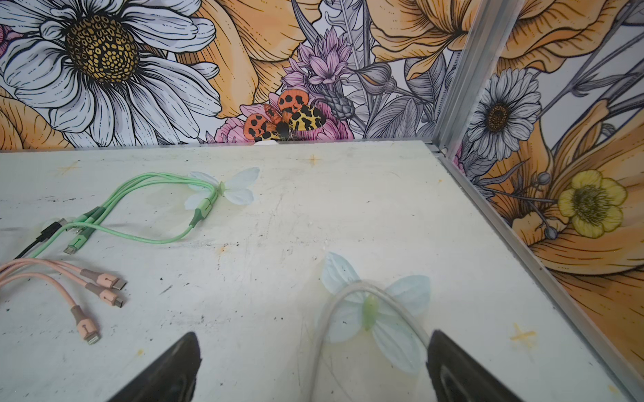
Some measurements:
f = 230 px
Operator: The surface at (486, 29) or the surface at (71, 272), farther from camera?
A: the surface at (486, 29) B: the surface at (71, 272)
Robot: A
Operator: Depth-wise, the surface at (125, 325) or the surface at (140, 109): which comes first?
A: the surface at (140, 109) B: the surface at (125, 325)
Robot: B
Operator: i need the depth for the surface at (456, 90)
A: 24.6 cm B: 8.5 cm C: 41.8 cm D: 14.5 cm
Robot: C
Operator: Tell me how far into the scene the surface at (446, 382) sits, measured from the camera.
A: 14.5 cm B: 7.8 cm
Robot: B
